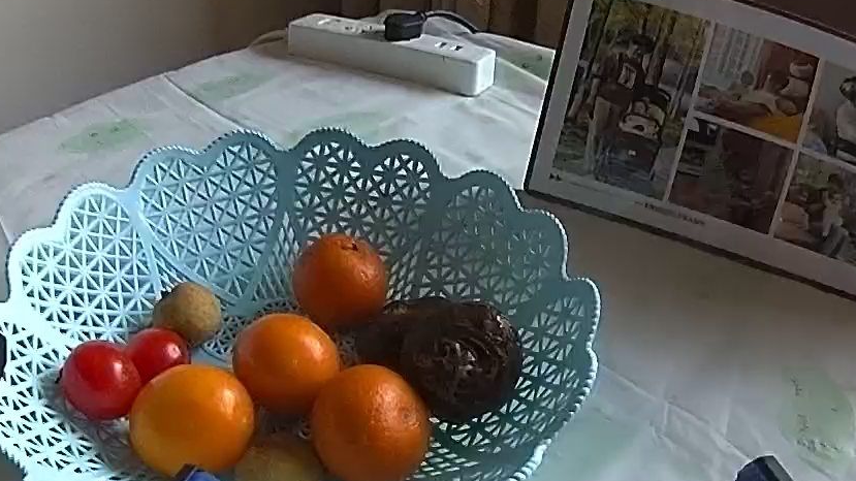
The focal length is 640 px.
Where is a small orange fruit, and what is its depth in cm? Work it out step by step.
Pixel: (372, 431)
Opposite edges: (331, 378), (407, 477)
Apparent span = √((407 − 331)² + (477 − 378)²) = 125 px
True span ≈ 3.8 cm
Depth = focal length × true span / apparent span = 640 × 3.8 / 125 = 19.5 cm
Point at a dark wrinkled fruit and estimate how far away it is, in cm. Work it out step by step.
Pixel: (464, 356)
Opposite edges: (428, 311), (500, 406)
Apparent span = √((500 − 428)² + (406 − 311)²) = 119 px
True span ≈ 3.9 cm
Depth = focal length × true span / apparent span = 640 × 3.9 / 119 = 21.0 cm
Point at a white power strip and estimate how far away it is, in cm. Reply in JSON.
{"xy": [464, 68], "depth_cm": 47.2}
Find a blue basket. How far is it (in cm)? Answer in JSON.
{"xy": [228, 213], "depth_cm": 27.5}
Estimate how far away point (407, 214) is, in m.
0.284
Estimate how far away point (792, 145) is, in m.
0.316
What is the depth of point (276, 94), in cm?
44.4
